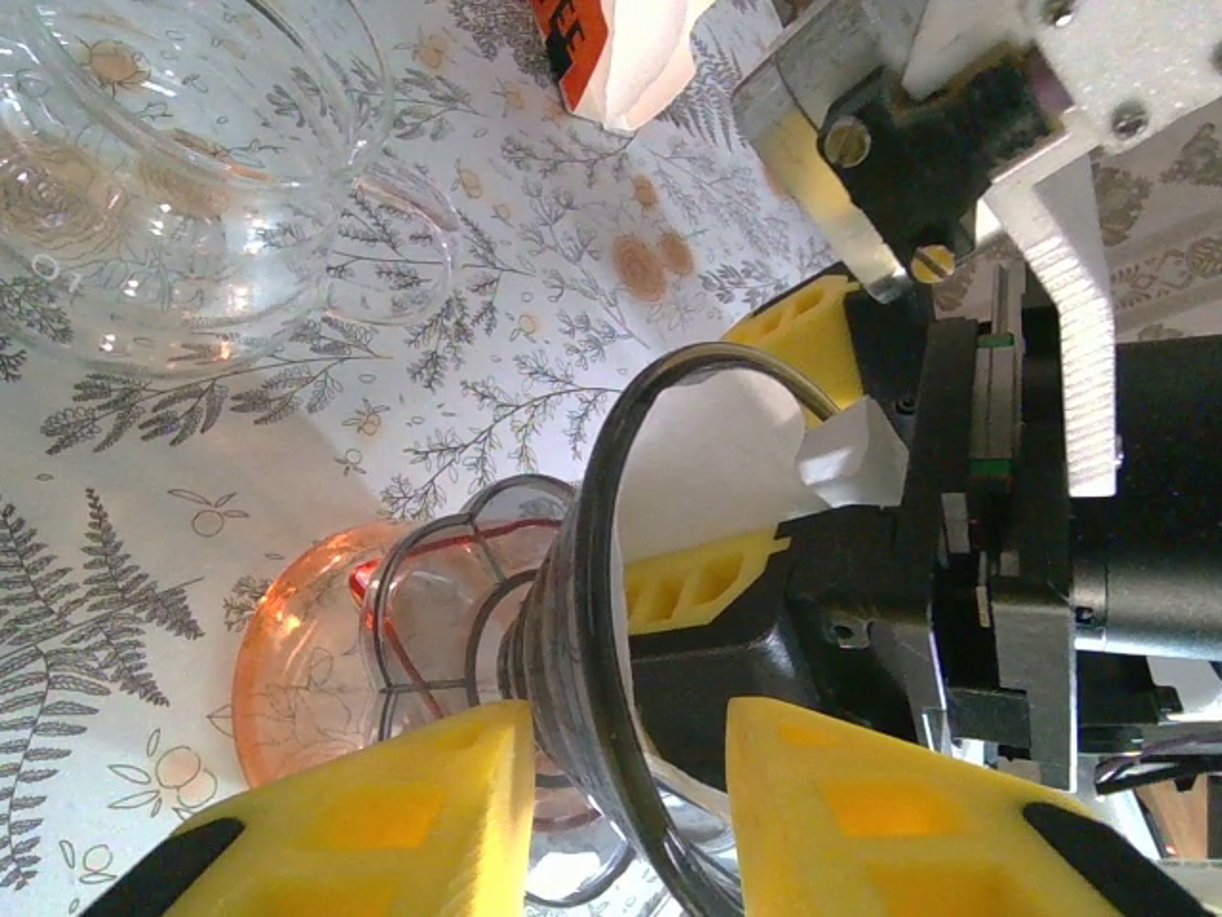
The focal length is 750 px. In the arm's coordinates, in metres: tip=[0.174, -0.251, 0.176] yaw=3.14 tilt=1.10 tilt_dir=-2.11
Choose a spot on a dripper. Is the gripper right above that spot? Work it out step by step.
Dripper: pixel (589, 631)
Spot straight below the gripper: (614, 733)
Offset right in the picture ~ -0.002 m
Offset up in the picture ~ 0.013 m
Picture right, in the arm's axes = (cos(yaw), sin(yaw)) = (cos(3.14), sin(3.14)) = (-1.000, 0.002)
Picture up, in the arm's axes = (-sin(yaw), cos(yaw)) = (-0.002, -1.000)
Move = offset right * picture right + offset up * picture up = -0.002 * (-1.000, 0.002) + 0.013 * (-0.002, -1.000) = (0.002, -0.013) m
Target = tip + move = (0.174, -0.251) + (0.002, -0.013) = (0.176, -0.264) m
Length of the move = sqrt(0.002**2 + (-0.013)**2) = 0.013 m
Lined up (within 0.02 m)? 0.013 < 0.02, so yes
